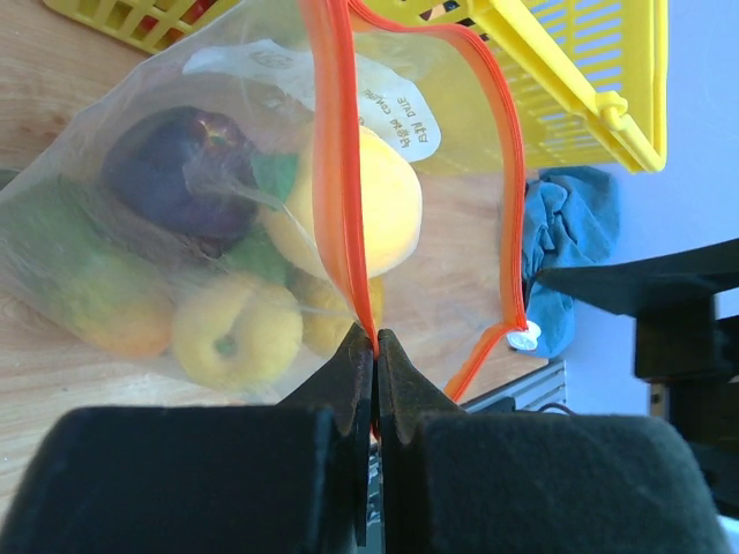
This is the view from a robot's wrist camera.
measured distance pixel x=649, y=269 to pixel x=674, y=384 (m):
0.070
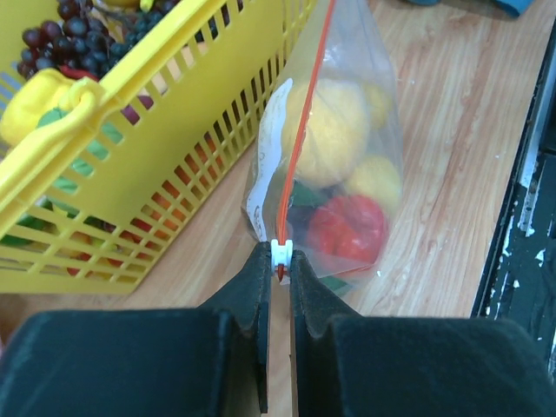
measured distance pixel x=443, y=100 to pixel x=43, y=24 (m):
0.495
